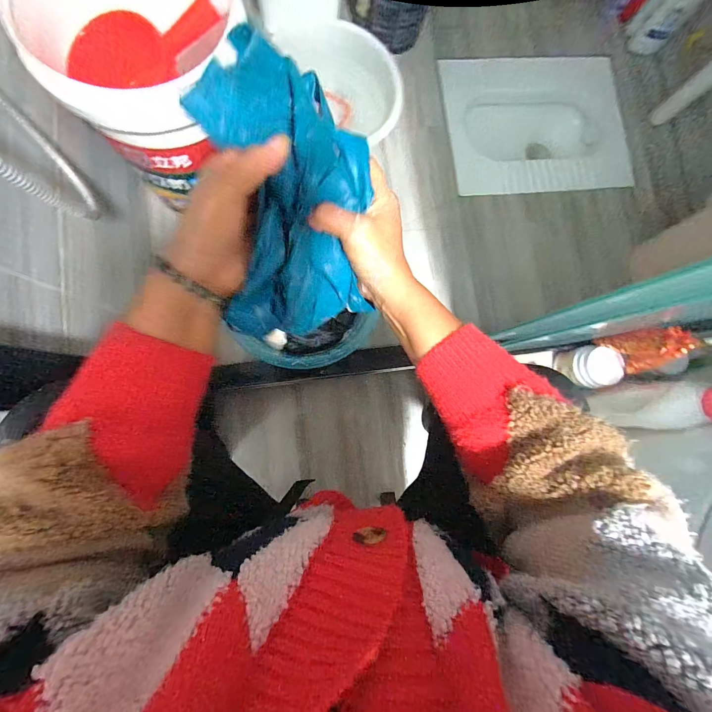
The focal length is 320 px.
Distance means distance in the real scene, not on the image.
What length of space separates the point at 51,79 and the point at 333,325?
57.7cm

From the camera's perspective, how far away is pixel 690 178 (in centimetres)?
97.2

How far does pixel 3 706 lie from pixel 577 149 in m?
1.474

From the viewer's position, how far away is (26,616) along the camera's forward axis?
16.0 centimetres

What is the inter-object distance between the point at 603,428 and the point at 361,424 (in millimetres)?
602

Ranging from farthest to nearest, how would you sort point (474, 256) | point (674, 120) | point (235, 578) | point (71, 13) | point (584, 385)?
1. point (674, 120)
2. point (474, 256)
3. point (584, 385)
4. point (71, 13)
5. point (235, 578)

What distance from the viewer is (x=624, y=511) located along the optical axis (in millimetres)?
190

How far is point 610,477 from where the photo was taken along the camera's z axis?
0.207 metres

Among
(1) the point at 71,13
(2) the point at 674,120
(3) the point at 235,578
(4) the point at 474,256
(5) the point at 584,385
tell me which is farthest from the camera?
(2) the point at 674,120

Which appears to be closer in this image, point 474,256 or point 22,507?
point 22,507

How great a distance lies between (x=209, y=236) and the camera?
0.707 feet

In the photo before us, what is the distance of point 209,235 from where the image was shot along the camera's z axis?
215 millimetres

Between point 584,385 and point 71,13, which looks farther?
point 584,385

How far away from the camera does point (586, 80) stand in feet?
3.232

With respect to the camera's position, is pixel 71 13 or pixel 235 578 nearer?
pixel 235 578

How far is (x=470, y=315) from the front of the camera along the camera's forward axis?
0.840 m

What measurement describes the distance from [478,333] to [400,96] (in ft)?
2.660

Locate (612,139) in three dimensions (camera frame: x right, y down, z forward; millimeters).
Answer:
(766, -648, 959)

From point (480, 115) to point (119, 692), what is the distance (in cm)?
141.4

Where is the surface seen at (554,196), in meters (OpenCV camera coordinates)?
(0.573, -0.460, 0.925)

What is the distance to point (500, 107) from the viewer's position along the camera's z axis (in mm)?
1035

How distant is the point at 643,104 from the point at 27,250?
5.336 feet

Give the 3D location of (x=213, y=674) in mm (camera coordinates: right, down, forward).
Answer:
(-69, 153, 154)
